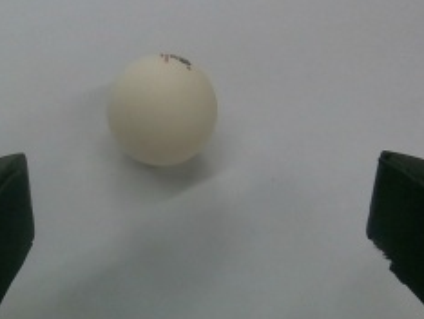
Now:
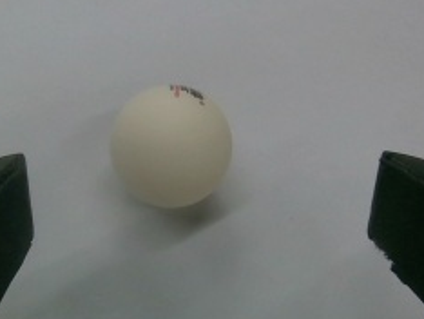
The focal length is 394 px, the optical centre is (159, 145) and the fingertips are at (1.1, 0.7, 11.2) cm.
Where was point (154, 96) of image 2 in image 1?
[146, 63]
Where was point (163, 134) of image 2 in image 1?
[154, 95]
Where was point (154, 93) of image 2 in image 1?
[146, 60]
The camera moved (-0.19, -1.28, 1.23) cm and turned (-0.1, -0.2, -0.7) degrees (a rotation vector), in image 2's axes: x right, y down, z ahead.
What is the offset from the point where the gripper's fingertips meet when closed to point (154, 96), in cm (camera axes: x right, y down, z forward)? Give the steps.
In image 1: (146, 63)
Lens distortion: small
Corrected for the turn = (146, 63) rotated by (0.1, 0.2, 0.7) degrees = (148, 62)
Shift in y = 62 - 96 = -34 px
Pixels from centre = 62 - 145 = -83 px
Depth = (focal length * move down - pixels from centre * move ahead) / shift = (394 * (-1.28) - (-83) * 1.23) / (-34) = (-504.32 - (-102.09)) / (-34) = -402.23 / (-34) = 11.8 cm
Right of the camera = (x - centre x) * depth / focal length = (154 - 159) * 11.8 / 394 = -0.1 cm
Down from the camera = (y - centre y) * depth / focal length = (96 - 145) * 11.8 / 394 = -1.5 cm
Offset = (right, down, depth) - fingertips = (-0.1, -1.5, 11.8) - (1.1, 0.7, 11.2) = (-1.2, -2.2, 0.6) cm
Between the fingers? no
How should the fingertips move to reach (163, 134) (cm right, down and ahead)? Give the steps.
In image 1: (154, 95)
Lens distortion: small
Corrected for the turn = (154, 95) rotated by (0.1, 0.2, 0.7) degrees = (156, 94)
Shift in y = 94 - 134 = -40 px
Pixels from centre = 94 - 145 = -51 px
Depth = (focal length * move down - pixels from centre * move ahead) / shift = (394 * (-1.28) - (-51) * 1.23) / (-40) = (-504.32 - (-62.73)) / (-40) = -441.59 / (-40) = 11.0 cm
Right of the camera = (x - centre x) * depth / focal length = (163 - 159) * 11.0 / 394 = 0.1 cm
Down from the camera = (y - centre y) * depth / focal length = (134 - 145) * 11.0 / 394 = -0.3 cm
Offset = (right, down, depth) - fingertips = (0.1, -0.3, 11.0) - (1.1, 0.7, 11.2) = (-1.0, -1.0, -0.2) cm
Between the fingers? maybe
